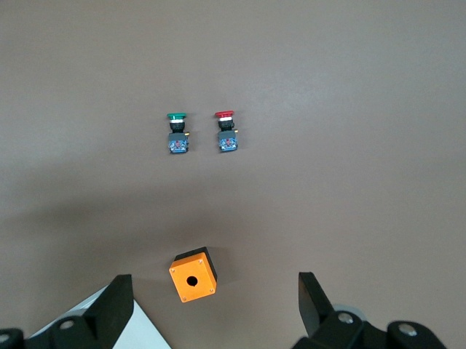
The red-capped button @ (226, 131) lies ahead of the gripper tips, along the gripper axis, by 400mm.
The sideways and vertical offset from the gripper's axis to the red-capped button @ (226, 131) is 2mm to the left and 101mm up.
